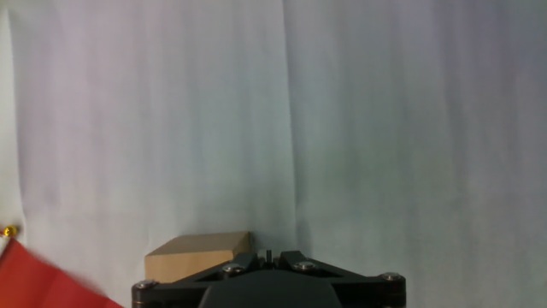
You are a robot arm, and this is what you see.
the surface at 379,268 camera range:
29.4 cm.
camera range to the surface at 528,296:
28.5 cm.
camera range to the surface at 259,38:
30.2 cm.
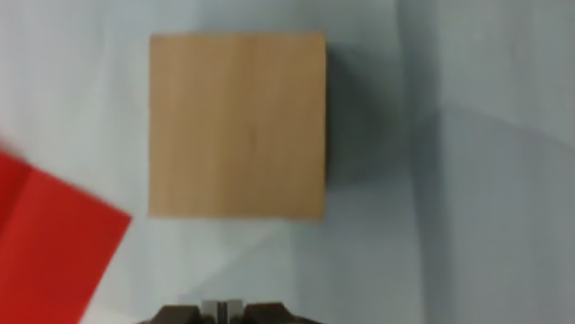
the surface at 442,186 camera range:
30.2 cm.
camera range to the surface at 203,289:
30.5 cm.
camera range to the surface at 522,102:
30.0 cm.
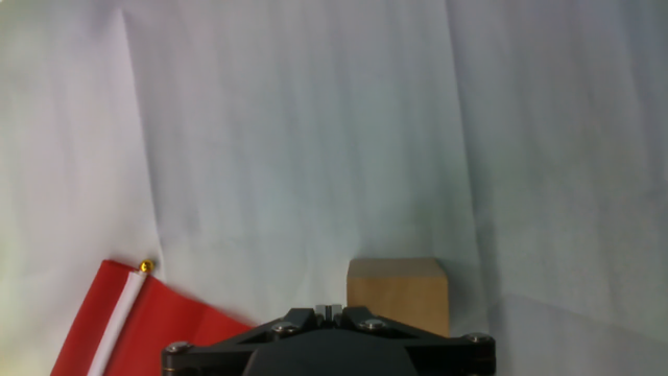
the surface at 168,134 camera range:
32.9 cm.
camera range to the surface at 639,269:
31.9 cm.
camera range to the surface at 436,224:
32.4 cm.
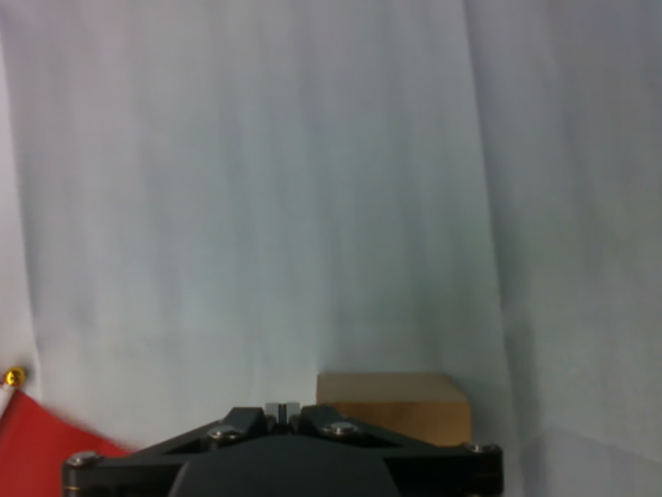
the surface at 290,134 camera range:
29.4 cm.
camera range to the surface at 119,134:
29.1 cm.
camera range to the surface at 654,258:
29.7 cm.
